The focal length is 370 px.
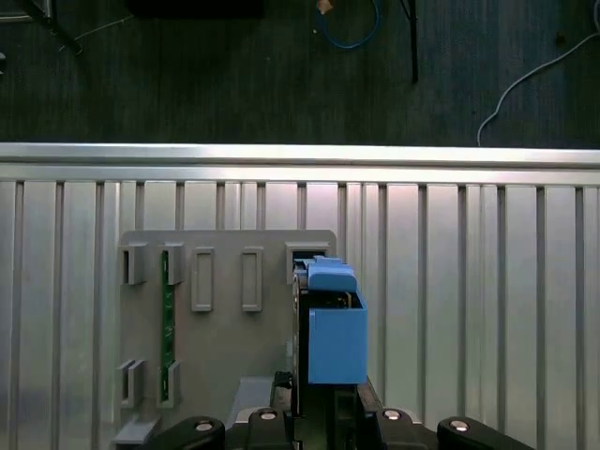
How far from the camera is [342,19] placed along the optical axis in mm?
1195

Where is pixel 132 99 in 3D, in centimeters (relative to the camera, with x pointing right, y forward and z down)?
(-54.0, 118.6, -41.7)

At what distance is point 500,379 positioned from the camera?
36.5 cm

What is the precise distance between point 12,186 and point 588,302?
0.581 m

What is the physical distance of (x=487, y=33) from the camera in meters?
1.209

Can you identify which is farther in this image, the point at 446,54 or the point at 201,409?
the point at 446,54

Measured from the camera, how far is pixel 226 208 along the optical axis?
0.361m

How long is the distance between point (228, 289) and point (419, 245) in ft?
0.628

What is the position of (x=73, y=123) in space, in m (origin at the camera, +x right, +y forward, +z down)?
(-0.731, 1.183, -0.342)

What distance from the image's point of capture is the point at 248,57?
1.190 m

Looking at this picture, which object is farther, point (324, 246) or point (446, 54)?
point (446, 54)

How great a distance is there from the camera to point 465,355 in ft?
1.192

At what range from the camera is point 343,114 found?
1189mm

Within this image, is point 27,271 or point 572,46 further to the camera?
point 572,46

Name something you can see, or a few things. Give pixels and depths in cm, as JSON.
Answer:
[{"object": "grey slotted fixture", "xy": [220, 328], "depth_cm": 35.2}, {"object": "green memory stick", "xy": [167, 320], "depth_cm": 33.3}]

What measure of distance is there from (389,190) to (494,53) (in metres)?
1.143

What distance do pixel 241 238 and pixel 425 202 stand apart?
0.603ft

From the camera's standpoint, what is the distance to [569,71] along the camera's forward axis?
3.983ft
